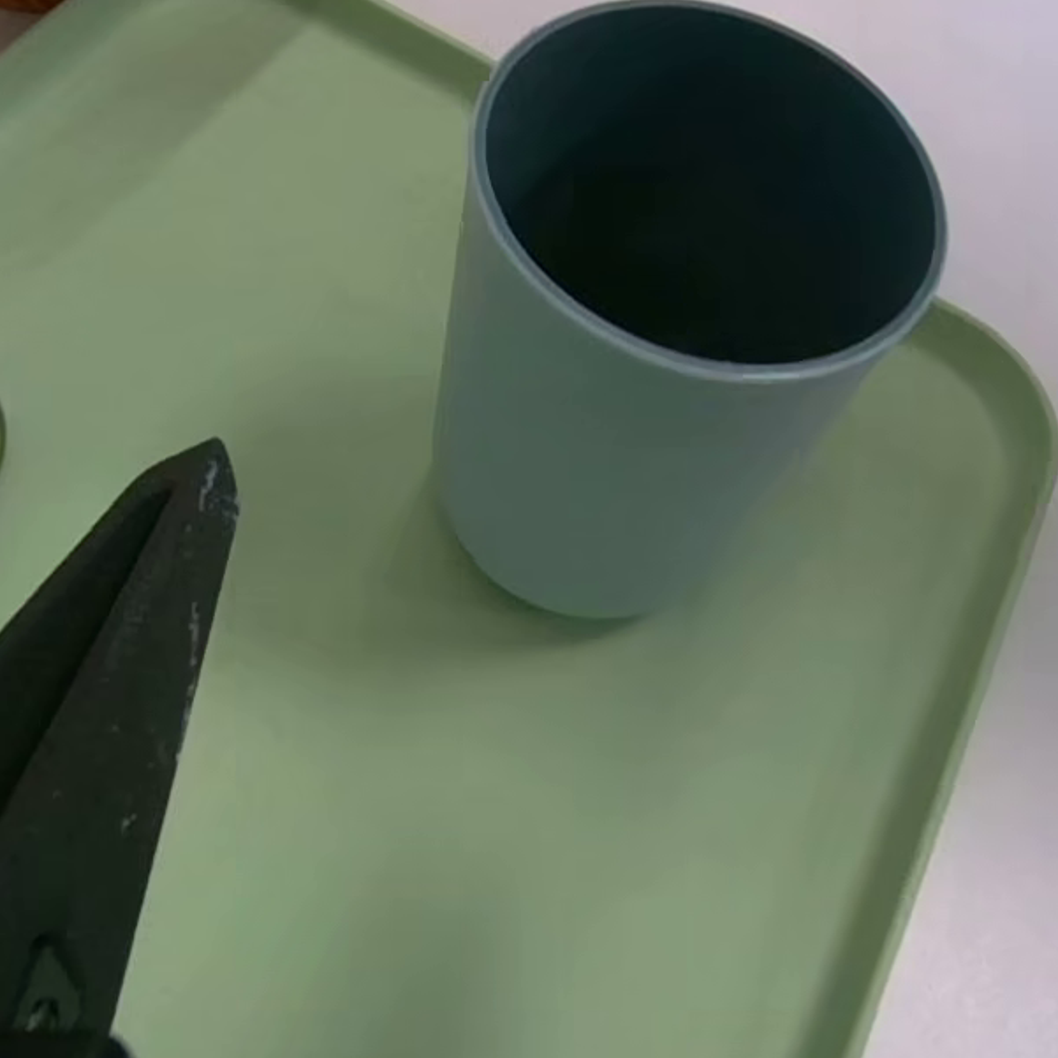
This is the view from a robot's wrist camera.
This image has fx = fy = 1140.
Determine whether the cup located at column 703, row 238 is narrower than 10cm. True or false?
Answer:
True
